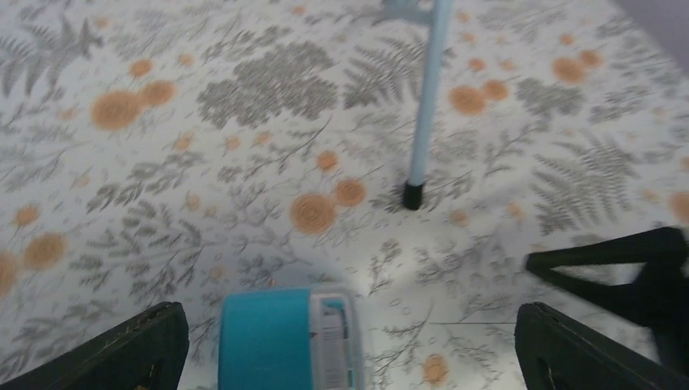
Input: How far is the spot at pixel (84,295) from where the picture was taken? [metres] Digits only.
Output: 0.27
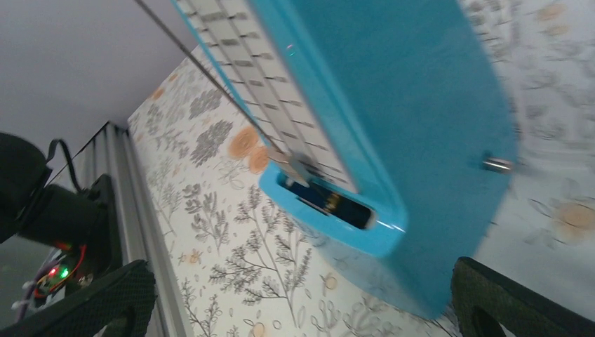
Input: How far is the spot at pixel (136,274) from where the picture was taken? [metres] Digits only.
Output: 0.09
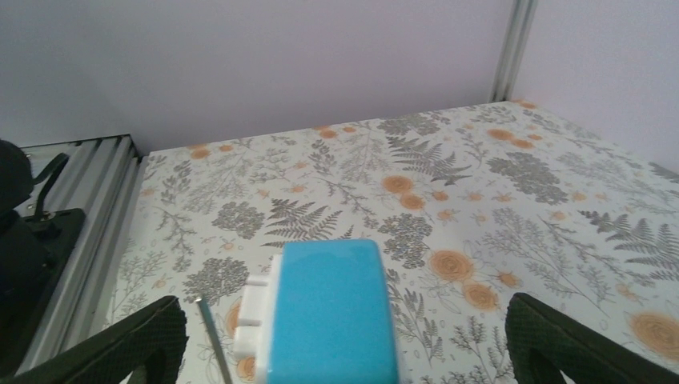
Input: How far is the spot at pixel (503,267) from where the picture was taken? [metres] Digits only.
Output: 0.34
